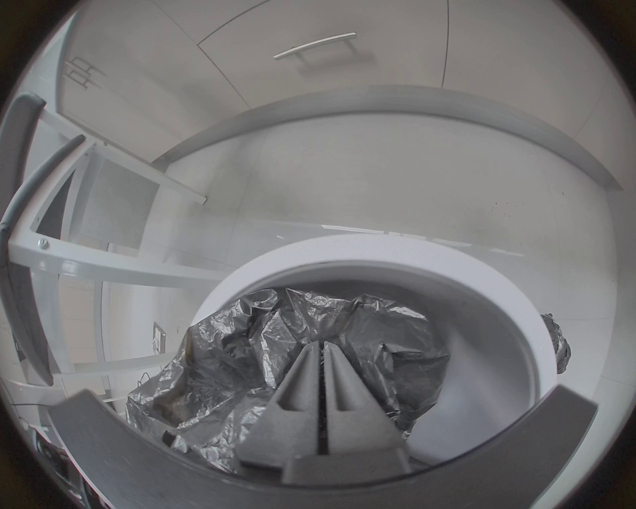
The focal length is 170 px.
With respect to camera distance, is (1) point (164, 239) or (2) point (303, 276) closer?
(2) point (303, 276)

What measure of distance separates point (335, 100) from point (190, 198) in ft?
1.684

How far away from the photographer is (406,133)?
0.324 m

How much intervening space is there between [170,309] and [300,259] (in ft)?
2.224

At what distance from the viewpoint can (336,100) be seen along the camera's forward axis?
13.54 inches

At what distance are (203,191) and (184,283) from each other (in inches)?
18.06

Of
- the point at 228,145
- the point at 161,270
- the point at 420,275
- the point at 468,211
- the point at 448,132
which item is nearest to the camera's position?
the point at 420,275

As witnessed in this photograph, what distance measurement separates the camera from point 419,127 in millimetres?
316

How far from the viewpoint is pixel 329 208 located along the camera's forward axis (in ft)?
1.148

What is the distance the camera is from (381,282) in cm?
7.6

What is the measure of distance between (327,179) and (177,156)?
90.9 centimetres

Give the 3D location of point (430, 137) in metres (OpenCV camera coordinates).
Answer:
(0.259, -0.270, 0.304)

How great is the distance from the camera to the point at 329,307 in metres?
0.078

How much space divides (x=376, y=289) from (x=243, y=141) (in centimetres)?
66.0

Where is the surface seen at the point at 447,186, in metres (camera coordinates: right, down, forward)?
(0.256, -0.135, 0.278)

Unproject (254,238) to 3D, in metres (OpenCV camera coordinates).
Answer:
(-0.153, -0.039, 0.399)

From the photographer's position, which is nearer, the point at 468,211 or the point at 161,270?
the point at 161,270

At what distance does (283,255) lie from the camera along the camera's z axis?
0.255 feet

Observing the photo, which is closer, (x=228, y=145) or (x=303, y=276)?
(x=303, y=276)

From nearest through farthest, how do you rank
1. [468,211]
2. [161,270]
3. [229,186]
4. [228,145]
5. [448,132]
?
1. [161,270]
2. [468,211]
3. [448,132]
4. [229,186]
5. [228,145]

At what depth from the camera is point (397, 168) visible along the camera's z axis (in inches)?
12.53

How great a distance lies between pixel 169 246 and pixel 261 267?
2.375 ft

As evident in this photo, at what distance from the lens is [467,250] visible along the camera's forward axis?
0.248 meters
